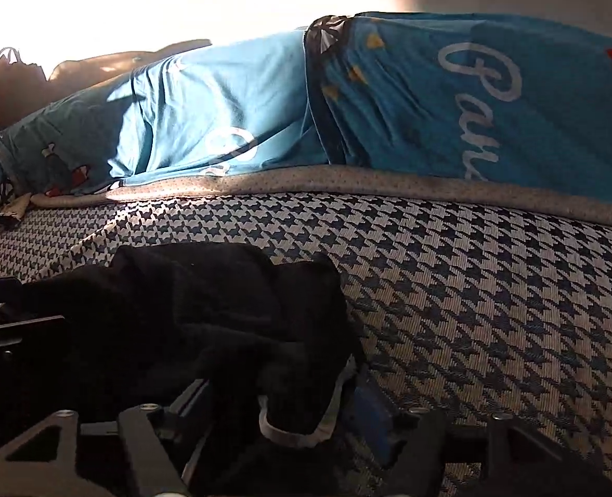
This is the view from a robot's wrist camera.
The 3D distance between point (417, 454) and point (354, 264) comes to twenty-four centimetres.
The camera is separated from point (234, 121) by forty-four centimetres.
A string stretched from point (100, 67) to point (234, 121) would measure thirty-six centimetres.
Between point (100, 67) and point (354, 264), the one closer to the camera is point (354, 264).
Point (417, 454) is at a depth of seven centimetres.
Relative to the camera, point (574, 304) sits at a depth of twenty-three centimetres.
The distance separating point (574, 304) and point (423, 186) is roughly eighteen centimetres.
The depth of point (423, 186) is thirty-six centimetres.
